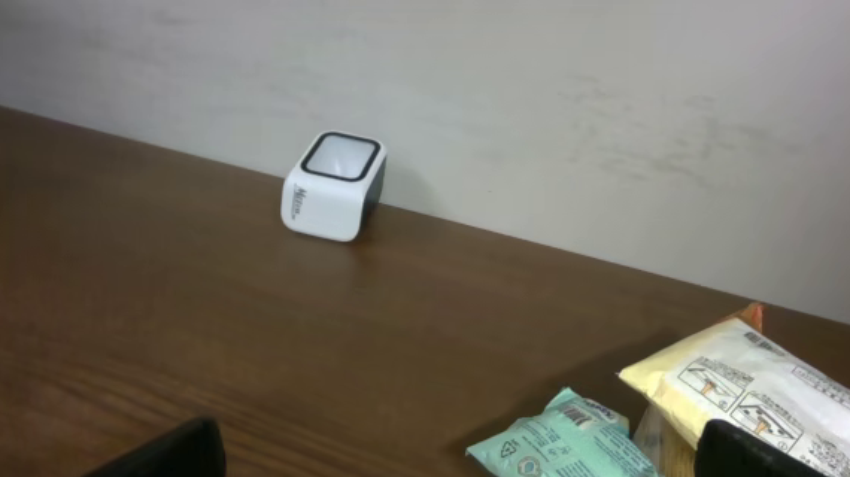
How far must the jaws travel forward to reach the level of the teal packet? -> roughly 12.3cm
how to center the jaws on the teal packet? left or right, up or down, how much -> right: 5.8cm; down: 13.3cm
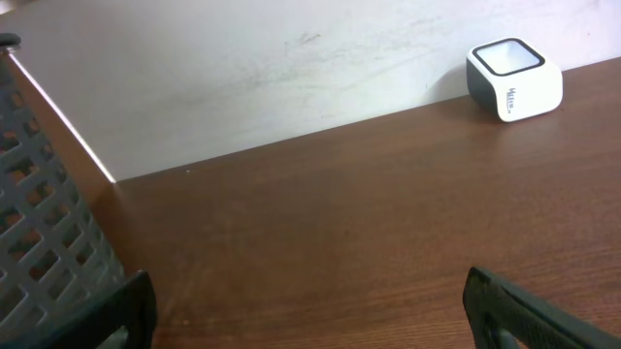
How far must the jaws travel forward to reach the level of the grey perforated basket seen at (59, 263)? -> roughly 13.5cm
